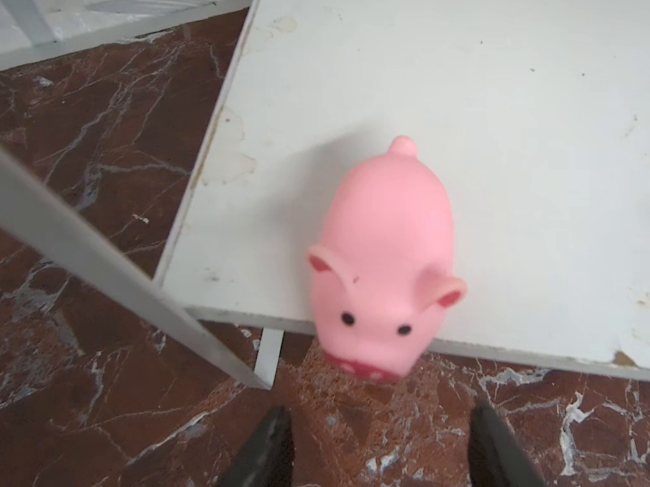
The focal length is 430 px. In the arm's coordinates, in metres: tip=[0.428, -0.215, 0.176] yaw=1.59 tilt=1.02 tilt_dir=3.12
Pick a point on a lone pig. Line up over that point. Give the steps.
Lone pig: pixel (384, 267)
Where the gripper would land: (355, 454)
Gap right in the picture ≈ -0.001 m
Gap up in the picture ≈ 0.026 m
Picture right, in the arm's axes = (cos(yaw), sin(yaw)) = (cos(1.59), sin(1.59)) = (-0.019, 1.000)
Picture up, in the arm's axes = (-sin(yaw), cos(yaw)) = (-1.000, -0.019)
Move = gap right · picture right + gap up · picture up = -0.001 · (-0.019, 1.000) + 0.026 · (-1.000, -0.019) = (-0.026, -0.001) m
Goal = tip + move = (0.428, -0.215) + (-0.026, -0.001) = (0.402, -0.216) m
Length of the move = √((-0.026)² + (-0.001)²) = 0.026 m
Lined up to begin with (within 0.02 m)? 0.026 ≥ 0.02, so no
